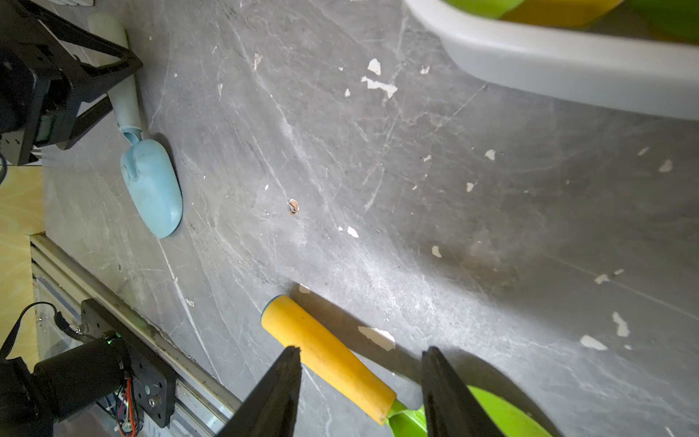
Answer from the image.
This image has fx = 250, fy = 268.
Operator: From the image, estimate how long the yellow handle really is. (Unit: centimeters) Round it. Tell me briefly.
Robot: Best guess, 10 centimeters.
